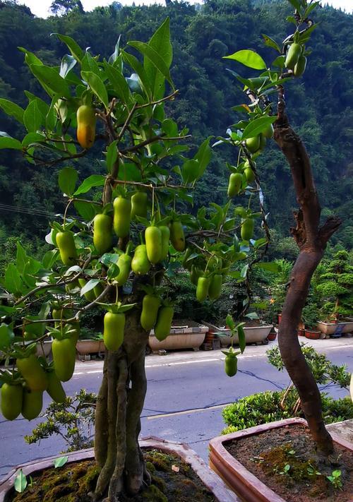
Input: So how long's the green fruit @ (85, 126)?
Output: Roughly 47 millimetres.
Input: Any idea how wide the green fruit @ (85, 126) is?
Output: I'd say 19 millimetres.
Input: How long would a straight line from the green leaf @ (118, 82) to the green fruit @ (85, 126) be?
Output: Approximately 59 millimetres.
